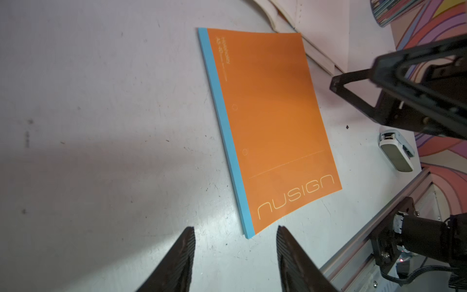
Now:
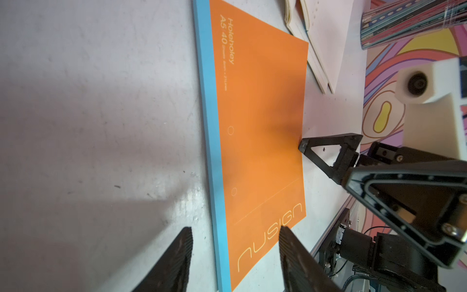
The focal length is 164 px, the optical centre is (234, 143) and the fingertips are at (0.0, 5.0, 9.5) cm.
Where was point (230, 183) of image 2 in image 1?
[240, 146]
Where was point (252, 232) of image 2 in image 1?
[269, 190]
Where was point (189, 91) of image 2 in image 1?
[203, 85]
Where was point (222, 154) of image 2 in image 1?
[231, 124]
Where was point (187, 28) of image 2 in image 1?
[197, 49]
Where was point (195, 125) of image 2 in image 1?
[210, 106]
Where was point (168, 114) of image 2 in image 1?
[191, 99]
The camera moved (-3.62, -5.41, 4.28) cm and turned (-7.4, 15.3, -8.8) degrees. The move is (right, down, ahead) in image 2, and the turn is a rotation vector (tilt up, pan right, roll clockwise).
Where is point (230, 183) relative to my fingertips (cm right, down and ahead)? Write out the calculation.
In image 1: (240, 146)
Lens distortion: small
With the camera's turn undone = (240, 146) rotated by (7.4, -15.3, 8.8) degrees = (197, 122)
Disparity in y = 122 − 183 = -61 px
Pixels from centre = 122 − 143 = -21 px
Depth = (focal length × move down − pixels from centre × move ahead) ÷ disparity = (164 × (-5.41) − (-21) × 4.28) ÷ (-61) = (-887.24 − (-89.88)) ÷ (-61) = -797.36 ÷ (-61) = 13.1 cm
Right of the camera ≈ -0.3 cm
Down from the camera ≈ 3.0 cm
From the fingertips = (right, down, depth) − fingertips = (-0.3, 3.0, 13.1) − (0.0, 5.0, 9.5) = (-0.3, -2.0, 3.6) cm
Would closing now pinch that exact spot? no
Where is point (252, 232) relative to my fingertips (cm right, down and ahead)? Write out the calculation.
In image 1: (269, 190)
Lens distortion: small
With the camera's turn undone = (269, 190) rotated by (7.4, -15.3, 8.8) degrees = (219, 168)
Disparity in y = 168 − 232 = -64 px
Pixels from centre = 168 − 143 = 25 px
Depth = (focal length × move down − pixels from centre × move ahead) ÷ disparity = (164 × (-5.41) − 25 × 4.28) ÷ (-64) = (-887.24 − 107) ÷ (-64) = -994.24 ÷ (-64) = 15.5 cm
Right of the camera ≈ 1.7 cm
Down from the camera ≈ 7.8 cm
From the fingertips = (right, down, depth) − fingertips = (1.7, 7.8, 15.5) − (0.0, 5.0, 9.5) = (1.7, 2.8, 6.0) cm
Would closing now pinch that exact spot? no
